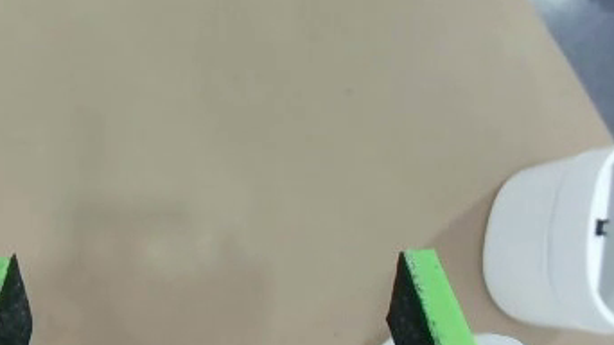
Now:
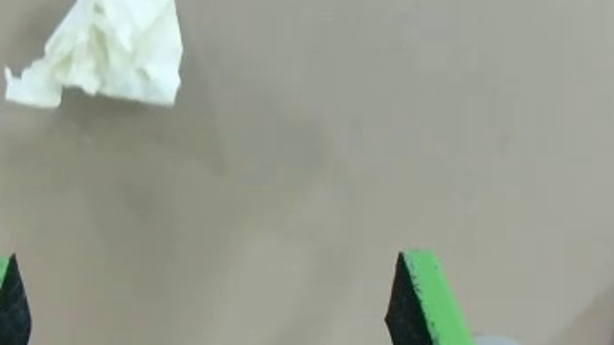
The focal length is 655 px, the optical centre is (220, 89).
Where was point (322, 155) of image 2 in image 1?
[213, 96]
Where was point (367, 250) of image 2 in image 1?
[250, 165]
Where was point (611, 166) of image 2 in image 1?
[446, 117]
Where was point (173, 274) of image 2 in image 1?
[110, 175]
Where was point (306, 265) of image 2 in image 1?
[205, 173]
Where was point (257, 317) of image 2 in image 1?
[171, 212]
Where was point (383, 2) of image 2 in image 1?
[252, 1]
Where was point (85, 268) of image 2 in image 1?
[49, 169]
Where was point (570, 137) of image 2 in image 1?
[405, 93]
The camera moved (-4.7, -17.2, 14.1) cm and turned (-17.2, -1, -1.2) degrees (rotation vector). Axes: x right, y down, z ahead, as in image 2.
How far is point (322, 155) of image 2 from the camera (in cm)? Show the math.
Same point in image 1: (213, 96)
Lens distortion: small
Corrected for the turn = (213, 96) rotated by (17.2, 1, 1.2) degrees = (226, -106)
Parallax in y = -106 - 155 = -261 px
Pixels from centre = -106 - 89 = -195 px
Depth = (focal length · move down - pixels from centre · move ahead) / parallax = (655 · (-17.2) - (-195) · 14.1) / (-261) = (-11266 - (-2749.5)) / (-261) = -8516.5 / (-261) = 32.6 cm
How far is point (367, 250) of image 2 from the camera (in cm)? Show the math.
Same point in image 1: (250, 165)
Lens distortion: small
Corrected for the turn = (250, 165) rotated by (17.2, 1, 1.2) degrees = (262, -33)
Parallax in y = -33 - 250 = -283 px
Pixels from centre = -33 - 89 = -122 px
Depth = (focal length · move down - pixels from centre · move ahead) / parallax = (655 · (-17.2) - (-122) · 14.1) / (-283) = (-11266 - (-1720.2)) / (-283) = -9545.8 / (-283) = 33.7 cm
